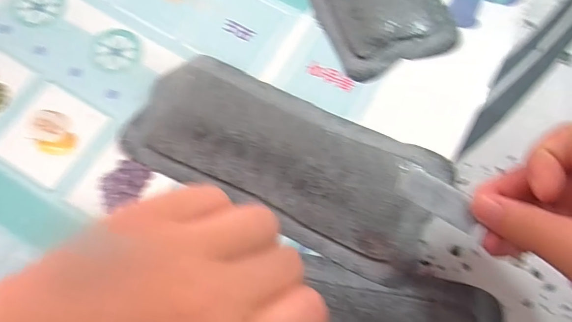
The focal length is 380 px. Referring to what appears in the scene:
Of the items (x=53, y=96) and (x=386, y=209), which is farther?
(x=53, y=96)

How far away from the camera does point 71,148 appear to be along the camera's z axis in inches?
11.09

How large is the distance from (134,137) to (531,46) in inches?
12.90

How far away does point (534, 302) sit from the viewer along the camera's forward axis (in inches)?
10.05

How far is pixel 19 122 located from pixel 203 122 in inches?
5.49

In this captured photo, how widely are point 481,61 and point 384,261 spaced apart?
17.2 cm

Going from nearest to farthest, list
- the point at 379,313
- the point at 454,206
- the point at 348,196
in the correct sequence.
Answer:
the point at 454,206
the point at 379,313
the point at 348,196

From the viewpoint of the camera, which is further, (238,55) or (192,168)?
(238,55)

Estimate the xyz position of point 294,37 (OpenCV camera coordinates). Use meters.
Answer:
(0.007, -0.102, 0.311)

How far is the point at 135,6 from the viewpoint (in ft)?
1.04

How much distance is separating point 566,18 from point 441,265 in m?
0.24

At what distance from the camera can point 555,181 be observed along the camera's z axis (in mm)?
189

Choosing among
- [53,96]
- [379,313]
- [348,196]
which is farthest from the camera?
[53,96]

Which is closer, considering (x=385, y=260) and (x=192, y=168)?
(x=385, y=260)

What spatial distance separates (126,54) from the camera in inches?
12.04

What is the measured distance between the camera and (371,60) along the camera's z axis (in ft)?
0.98

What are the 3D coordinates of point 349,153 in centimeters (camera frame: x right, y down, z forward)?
(4.5, -0.5, 26.8)

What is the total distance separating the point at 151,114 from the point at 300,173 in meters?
0.12

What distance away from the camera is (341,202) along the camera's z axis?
0.843ft

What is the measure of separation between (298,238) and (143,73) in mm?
178

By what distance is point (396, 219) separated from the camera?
25.0 cm

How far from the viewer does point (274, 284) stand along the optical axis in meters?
0.14

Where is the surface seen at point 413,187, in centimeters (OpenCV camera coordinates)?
(7.3, 1.5, 21.6)
